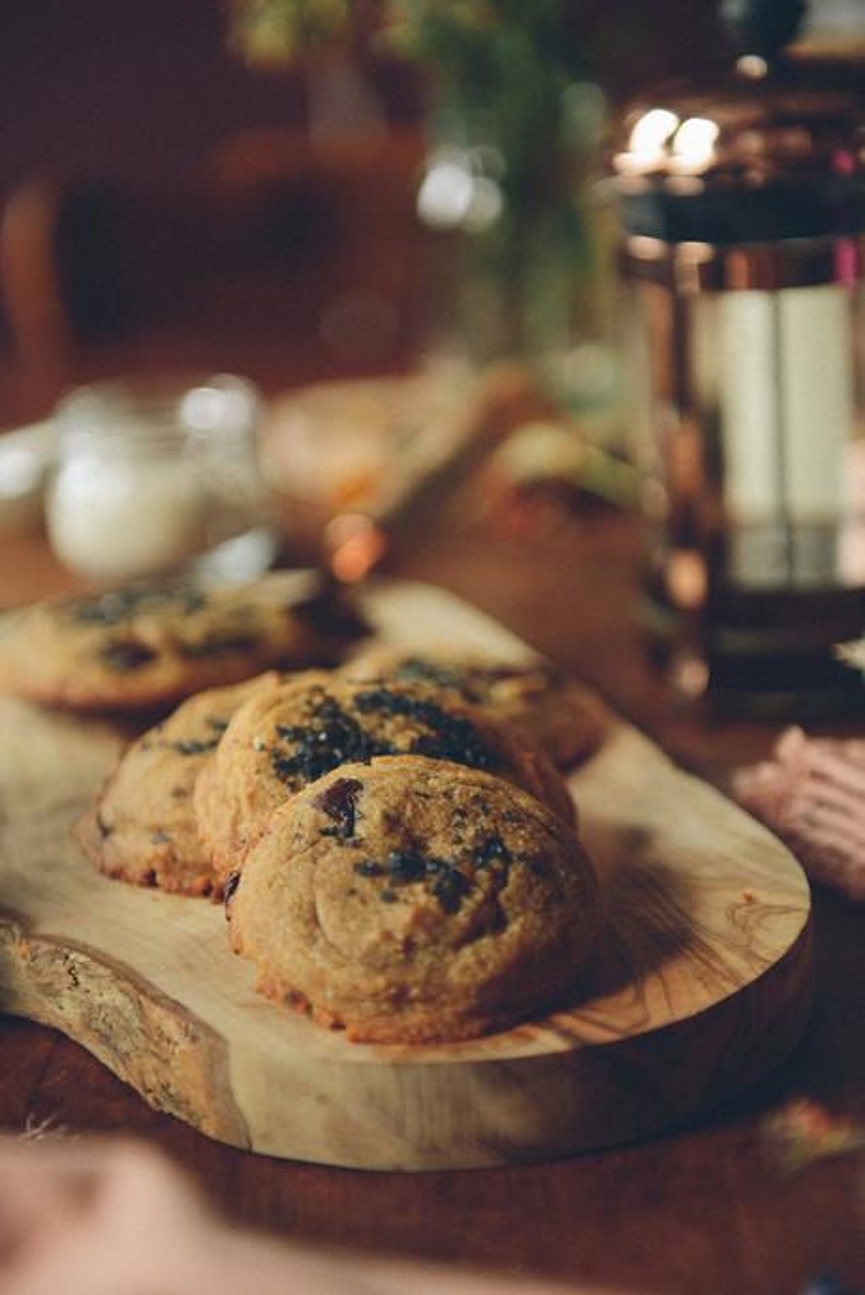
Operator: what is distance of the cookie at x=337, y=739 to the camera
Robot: about 57.9 centimetres
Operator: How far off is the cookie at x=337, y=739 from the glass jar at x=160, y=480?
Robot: about 24.5 centimetres
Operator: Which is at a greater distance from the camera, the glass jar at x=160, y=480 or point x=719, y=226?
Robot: the glass jar at x=160, y=480
